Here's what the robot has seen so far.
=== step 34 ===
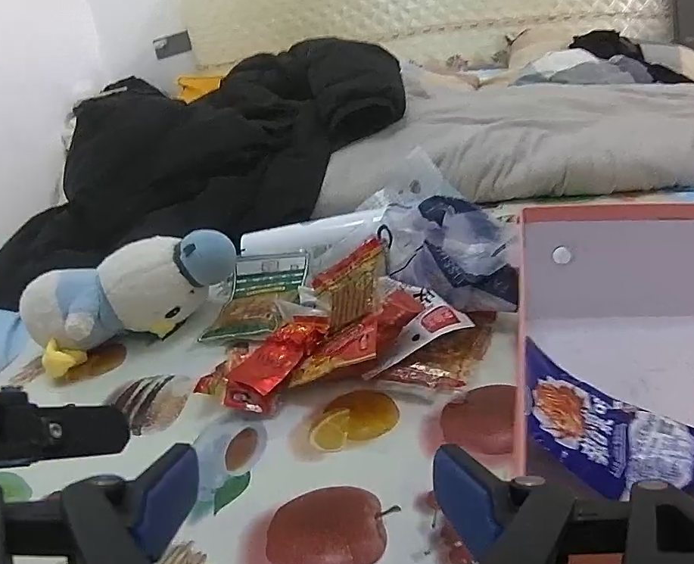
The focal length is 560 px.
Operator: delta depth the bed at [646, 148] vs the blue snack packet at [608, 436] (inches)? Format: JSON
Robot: {"estimate_in": 15.1}
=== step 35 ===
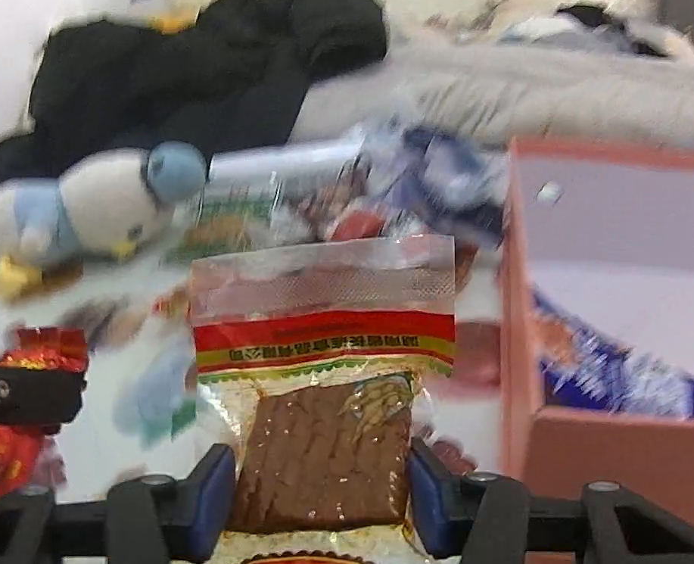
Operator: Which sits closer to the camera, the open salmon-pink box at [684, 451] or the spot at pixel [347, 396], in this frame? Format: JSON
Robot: {"estimate": "spot at pixel [347, 396]"}
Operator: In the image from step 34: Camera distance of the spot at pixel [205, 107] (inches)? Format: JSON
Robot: {"estimate_in": 32.6}
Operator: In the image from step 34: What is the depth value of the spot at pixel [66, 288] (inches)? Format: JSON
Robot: {"estimate_in": 22.1}
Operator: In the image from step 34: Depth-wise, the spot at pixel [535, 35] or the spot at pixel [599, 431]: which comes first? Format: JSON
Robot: {"estimate": "spot at pixel [599, 431]"}
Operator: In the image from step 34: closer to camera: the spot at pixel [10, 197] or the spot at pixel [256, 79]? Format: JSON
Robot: {"estimate": "spot at pixel [256, 79]"}
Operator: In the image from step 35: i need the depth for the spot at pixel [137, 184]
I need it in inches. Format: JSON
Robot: {"estimate_in": 21.1}
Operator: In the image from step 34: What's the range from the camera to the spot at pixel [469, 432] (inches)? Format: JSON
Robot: {"estimate_in": 16.2}
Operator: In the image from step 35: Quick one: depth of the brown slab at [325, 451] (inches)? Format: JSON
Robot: {"estimate_in": 5.3}
